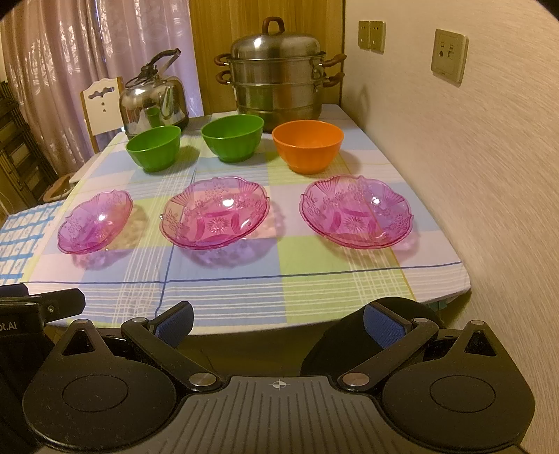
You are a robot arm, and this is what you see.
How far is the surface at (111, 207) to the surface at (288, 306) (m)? 0.405
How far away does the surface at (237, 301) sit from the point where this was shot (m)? 0.341
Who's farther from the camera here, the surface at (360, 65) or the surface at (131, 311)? surface at (360, 65)
